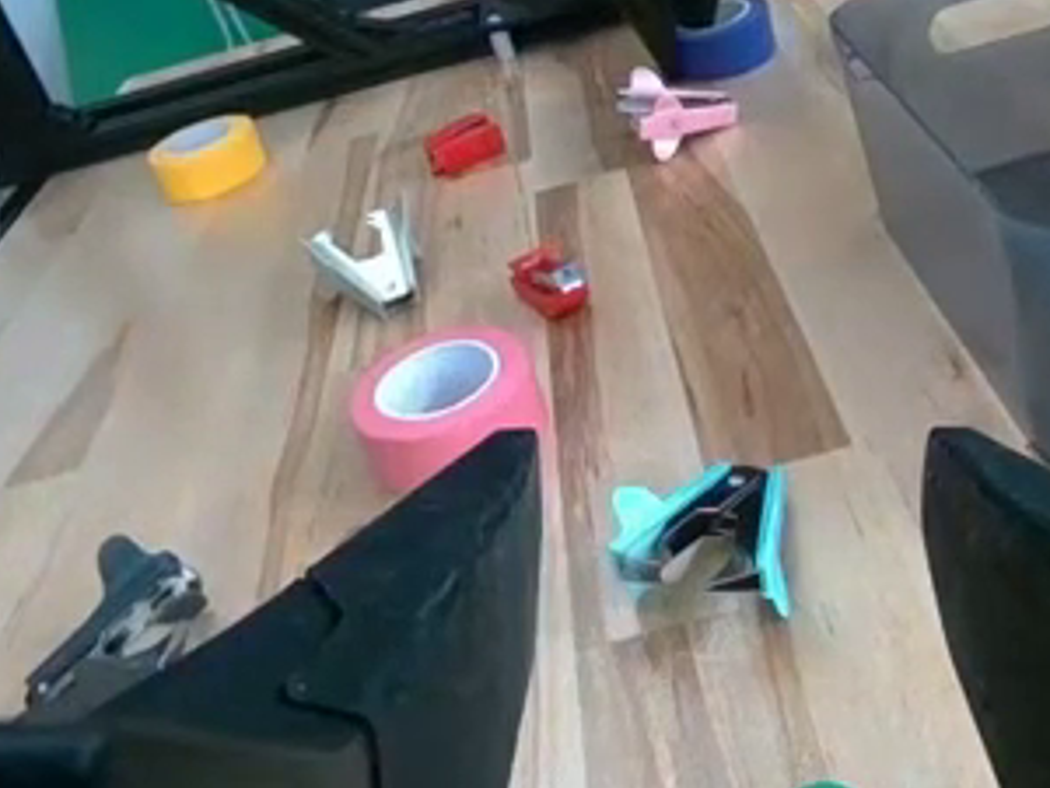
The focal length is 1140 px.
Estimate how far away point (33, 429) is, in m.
0.460
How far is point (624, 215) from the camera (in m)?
0.495
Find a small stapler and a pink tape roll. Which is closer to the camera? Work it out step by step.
Small stapler: at (726, 506), depth ≈ 30.6 cm
Pink tape roll: at (453, 394), depth ≈ 38.4 cm
Compare the depths: 30.6 < 38.4
Answer: small stapler
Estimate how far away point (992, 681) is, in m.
0.090
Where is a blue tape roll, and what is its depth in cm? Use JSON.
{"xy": [726, 50], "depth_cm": 59.5}
